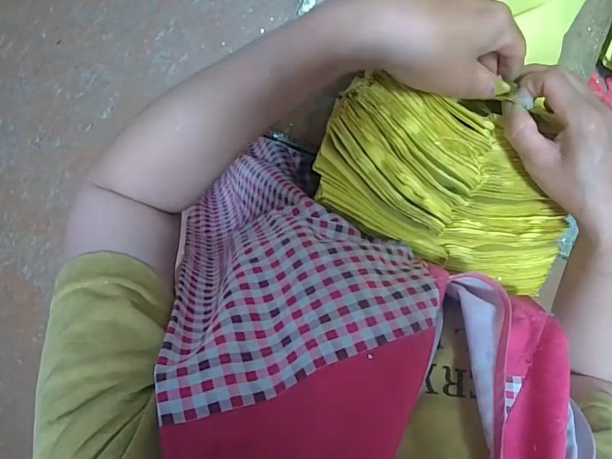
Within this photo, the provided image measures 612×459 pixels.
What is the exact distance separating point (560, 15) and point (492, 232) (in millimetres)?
222

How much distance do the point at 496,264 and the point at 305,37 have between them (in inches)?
9.25

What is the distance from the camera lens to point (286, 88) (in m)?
0.227

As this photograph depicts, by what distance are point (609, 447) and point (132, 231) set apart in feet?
1.139

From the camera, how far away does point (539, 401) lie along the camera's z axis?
0.702 ft

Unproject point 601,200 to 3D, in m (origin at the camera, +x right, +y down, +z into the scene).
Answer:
(0.200, -0.021, 0.247)

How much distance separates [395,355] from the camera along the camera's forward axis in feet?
0.668

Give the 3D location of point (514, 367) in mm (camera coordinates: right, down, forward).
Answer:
(129, 90, 244)

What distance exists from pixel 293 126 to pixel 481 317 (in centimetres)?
25.3

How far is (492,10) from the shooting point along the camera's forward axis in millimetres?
205

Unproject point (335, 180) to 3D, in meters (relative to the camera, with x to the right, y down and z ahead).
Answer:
(0.021, -0.034, 0.304)

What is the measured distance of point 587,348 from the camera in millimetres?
302

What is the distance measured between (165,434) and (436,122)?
25.8 cm

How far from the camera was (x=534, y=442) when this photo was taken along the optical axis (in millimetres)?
197

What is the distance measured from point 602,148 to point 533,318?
129 millimetres

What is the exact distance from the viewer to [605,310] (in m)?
0.285

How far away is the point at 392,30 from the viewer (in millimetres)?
200

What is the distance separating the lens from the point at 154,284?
0.783 ft
